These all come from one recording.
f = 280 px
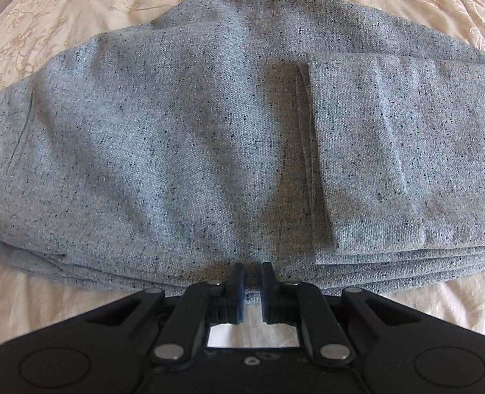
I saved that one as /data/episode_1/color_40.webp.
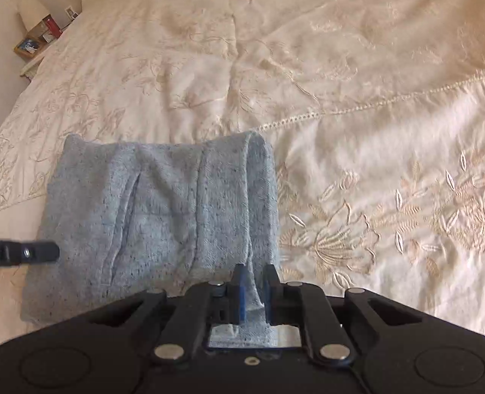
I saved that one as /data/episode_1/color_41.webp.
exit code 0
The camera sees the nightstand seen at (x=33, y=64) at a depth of 1.365 meters.
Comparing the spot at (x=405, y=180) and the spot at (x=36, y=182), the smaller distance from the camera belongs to the spot at (x=405, y=180).
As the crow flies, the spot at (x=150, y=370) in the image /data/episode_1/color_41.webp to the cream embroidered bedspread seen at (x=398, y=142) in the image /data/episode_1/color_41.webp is 0.263 meters.
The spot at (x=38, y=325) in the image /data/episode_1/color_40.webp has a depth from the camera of 0.159 meters.
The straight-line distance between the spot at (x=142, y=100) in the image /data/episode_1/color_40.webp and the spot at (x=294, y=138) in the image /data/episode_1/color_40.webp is 0.116 meters.
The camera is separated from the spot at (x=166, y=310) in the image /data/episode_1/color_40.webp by 0.081 meters.
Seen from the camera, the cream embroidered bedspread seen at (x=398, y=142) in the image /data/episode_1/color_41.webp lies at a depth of 0.232 meters.
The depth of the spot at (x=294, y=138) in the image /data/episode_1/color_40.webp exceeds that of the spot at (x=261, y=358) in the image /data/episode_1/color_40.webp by 0.123 meters.
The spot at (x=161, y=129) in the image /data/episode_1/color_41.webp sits 0.355 meters from the camera.
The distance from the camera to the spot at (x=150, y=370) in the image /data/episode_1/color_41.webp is 0.049 meters.
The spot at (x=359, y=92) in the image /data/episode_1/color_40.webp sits 0.164 meters from the camera.
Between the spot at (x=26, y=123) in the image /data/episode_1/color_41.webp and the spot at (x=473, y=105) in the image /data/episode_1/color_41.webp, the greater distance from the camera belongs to the spot at (x=26, y=123) in the image /data/episode_1/color_41.webp.
